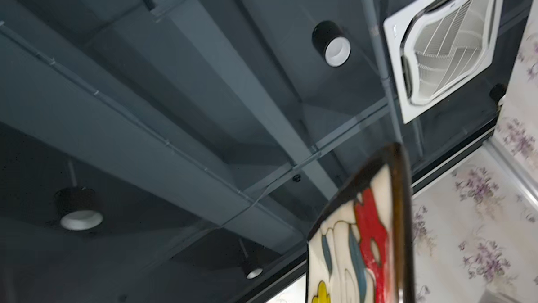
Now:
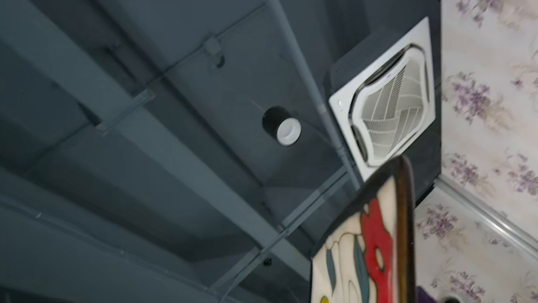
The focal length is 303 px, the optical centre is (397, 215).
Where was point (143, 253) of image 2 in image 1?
[186, 147]
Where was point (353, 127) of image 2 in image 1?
[403, 58]
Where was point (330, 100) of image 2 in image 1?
[384, 23]
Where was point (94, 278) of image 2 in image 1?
[143, 163]
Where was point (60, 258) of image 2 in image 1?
[114, 138]
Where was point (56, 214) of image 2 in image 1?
[111, 94]
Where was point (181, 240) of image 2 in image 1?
[220, 141]
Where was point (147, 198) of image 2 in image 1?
[192, 94]
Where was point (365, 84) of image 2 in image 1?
[425, 11]
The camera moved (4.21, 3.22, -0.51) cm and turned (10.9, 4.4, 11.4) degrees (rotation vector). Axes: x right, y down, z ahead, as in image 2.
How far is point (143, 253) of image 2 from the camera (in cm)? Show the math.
In image 1: (186, 147)
Lens distortion: small
With the camera's turn undone = (186, 147) rotated by (-10.9, -4.4, -11.4) degrees = (148, 250)
Parallax in x = 148 - 143 = 5 px, too small to triangulate
Depth by eye ~ 211.1 cm
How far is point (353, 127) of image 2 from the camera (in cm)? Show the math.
In image 1: (403, 58)
Lens distortion: small, but non-square pixels can throw off triangulation
Depth by eye ~ 207.1 cm
